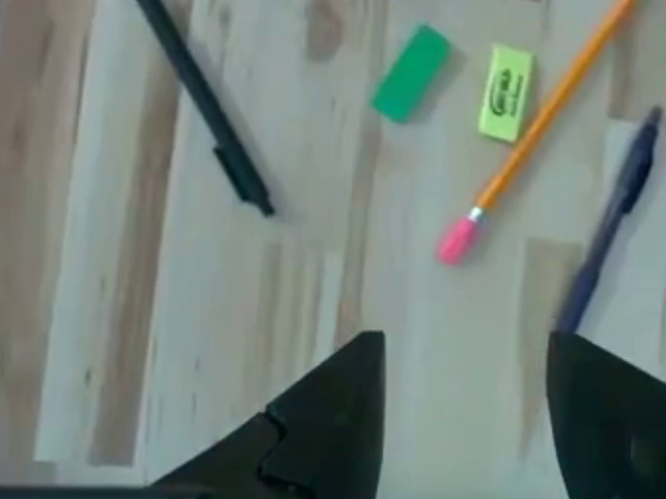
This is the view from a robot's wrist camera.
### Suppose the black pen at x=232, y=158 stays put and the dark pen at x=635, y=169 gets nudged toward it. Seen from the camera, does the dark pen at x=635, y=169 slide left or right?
left

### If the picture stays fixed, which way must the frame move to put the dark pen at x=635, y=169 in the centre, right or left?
right

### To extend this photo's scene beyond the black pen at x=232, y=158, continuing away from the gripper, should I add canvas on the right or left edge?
left

